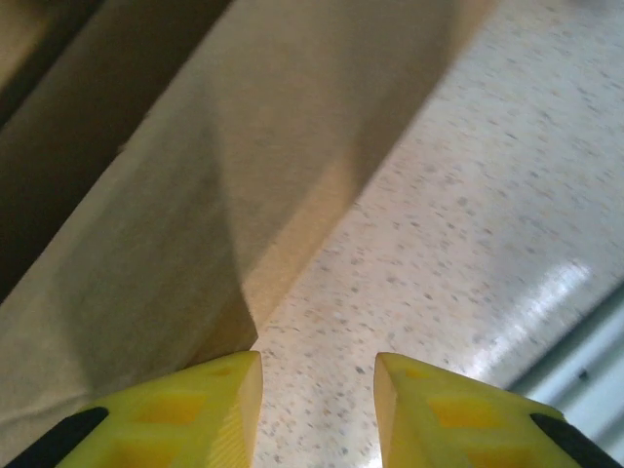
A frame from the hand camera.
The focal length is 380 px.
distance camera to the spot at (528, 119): 245 mm
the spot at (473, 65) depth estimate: 254 mm
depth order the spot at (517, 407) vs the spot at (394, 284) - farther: the spot at (394, 284)
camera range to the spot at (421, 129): 251 mm
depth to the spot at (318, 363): 235 mm
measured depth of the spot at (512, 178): 240 mm
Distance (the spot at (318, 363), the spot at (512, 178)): 169 mm
